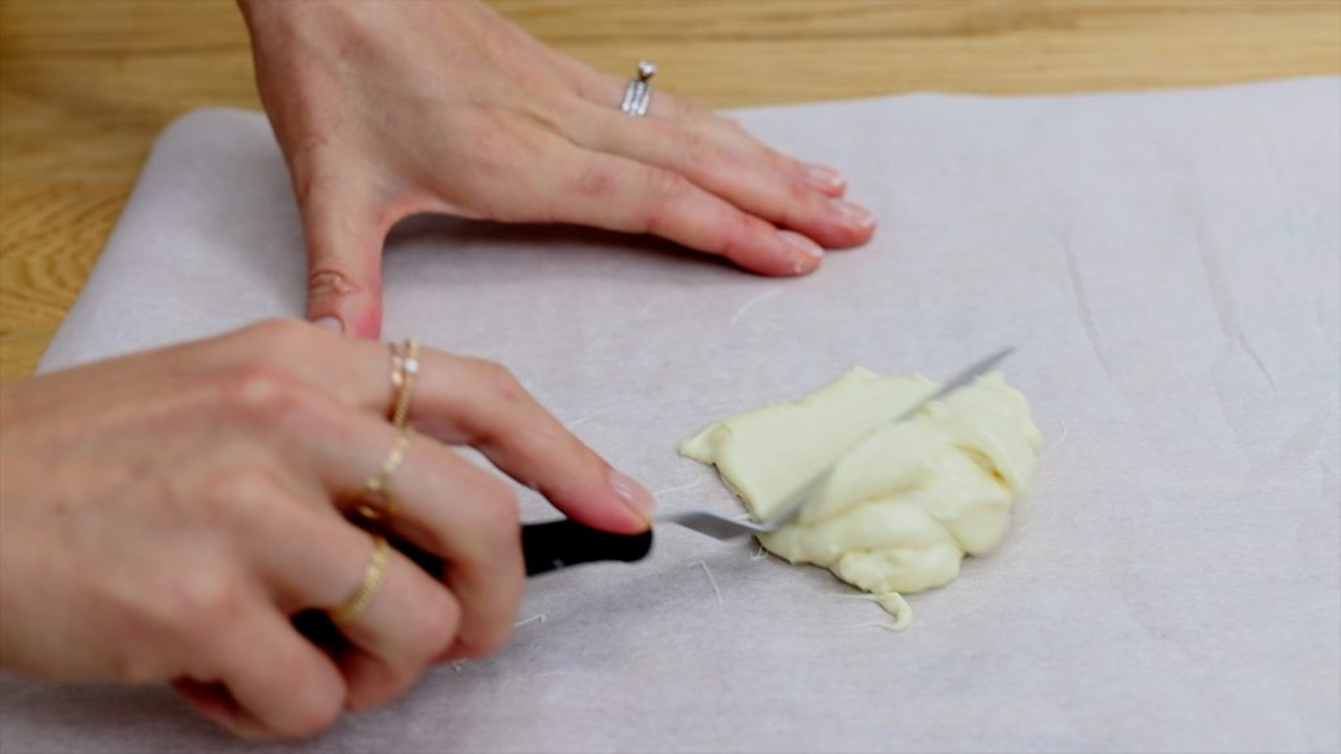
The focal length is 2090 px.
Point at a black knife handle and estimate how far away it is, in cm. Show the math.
Position in the image: (536, 553)
Edges: (293, 621), (648, 529)
Apparent size = √((648 − 293)² + (621 − 529)²) = 367 px
Real size ≈ 7.4 cm
Depth = focal length × real size / apparent size = 2090 × 7.4 / 367 = 42.1 cm
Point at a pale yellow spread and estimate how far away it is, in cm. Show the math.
Position in the image: (881, 477)
Edges: (680, 449), (1028, 479)
Apparent size = √((1028 − 680)² + (479 − 449)²) = 349 px
Real size ≈ 8.1 cm
Depth = focal length × real size / apparent size = 2090 × 8.1 / 349 = 48.5 cm
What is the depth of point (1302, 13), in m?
0.678
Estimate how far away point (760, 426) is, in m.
0.515
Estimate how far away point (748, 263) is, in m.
0.582
